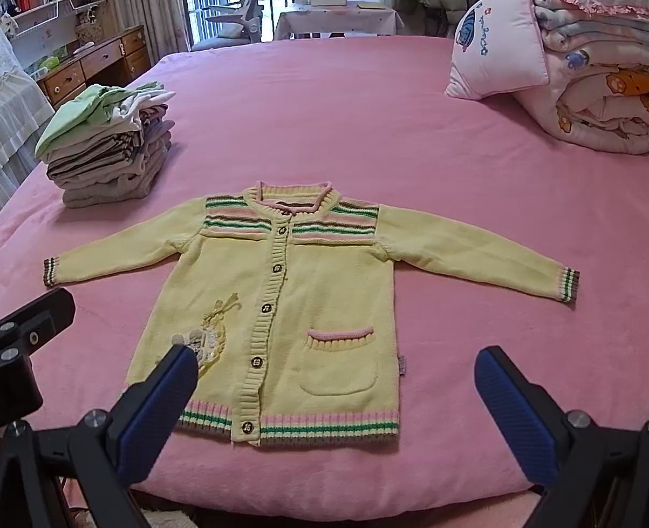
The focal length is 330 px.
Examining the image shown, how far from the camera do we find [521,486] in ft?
0.784

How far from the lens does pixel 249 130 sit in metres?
0.712

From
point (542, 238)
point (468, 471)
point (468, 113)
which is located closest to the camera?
point (468, 471)

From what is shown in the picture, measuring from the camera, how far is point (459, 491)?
0.814 feet

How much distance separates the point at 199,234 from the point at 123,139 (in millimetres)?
248

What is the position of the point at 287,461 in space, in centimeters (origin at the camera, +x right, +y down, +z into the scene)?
(-3.7, 19.0, 27.6)

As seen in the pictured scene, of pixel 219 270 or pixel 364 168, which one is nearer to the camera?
pixel 219 270

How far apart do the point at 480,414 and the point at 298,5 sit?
7.710ft

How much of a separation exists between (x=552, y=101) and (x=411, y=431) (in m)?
0.855

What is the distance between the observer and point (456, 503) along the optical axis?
0.844ft

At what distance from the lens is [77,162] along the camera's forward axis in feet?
1.543

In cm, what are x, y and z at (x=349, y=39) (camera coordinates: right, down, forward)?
(11.2, -106.9, 130.9)

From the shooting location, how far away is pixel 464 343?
352 mm

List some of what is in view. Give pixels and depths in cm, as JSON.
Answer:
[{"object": "small yellow knit cardigan", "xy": [292, 301], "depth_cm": 39.2}, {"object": "pink bed", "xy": [335, 123], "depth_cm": 71.6}]

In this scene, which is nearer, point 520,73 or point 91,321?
point 91,321

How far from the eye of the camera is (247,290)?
411 millimetres

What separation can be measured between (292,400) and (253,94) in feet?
2.803

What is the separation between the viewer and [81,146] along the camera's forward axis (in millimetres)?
460
